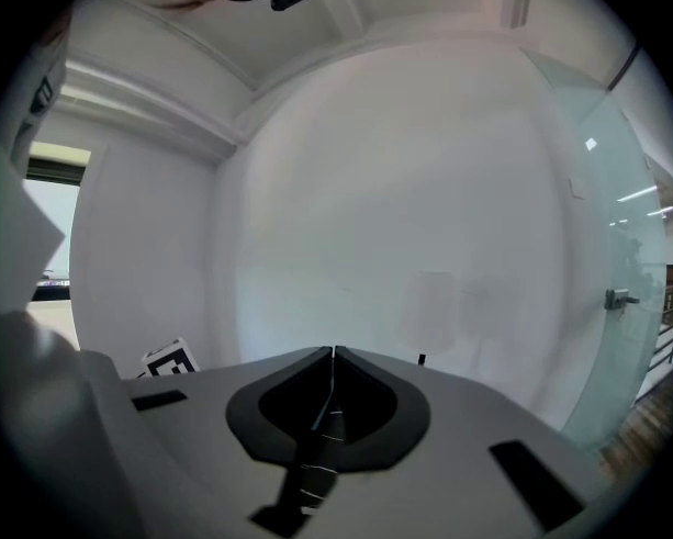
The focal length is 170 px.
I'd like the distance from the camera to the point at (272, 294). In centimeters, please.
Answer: 82.4cm
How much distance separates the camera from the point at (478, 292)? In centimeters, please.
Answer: 45.3cm
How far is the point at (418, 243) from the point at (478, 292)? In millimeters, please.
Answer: 267mm
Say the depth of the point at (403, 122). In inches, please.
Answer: 20.7in
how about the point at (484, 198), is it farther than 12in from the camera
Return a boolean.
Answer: true
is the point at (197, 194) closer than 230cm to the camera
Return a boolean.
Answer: true
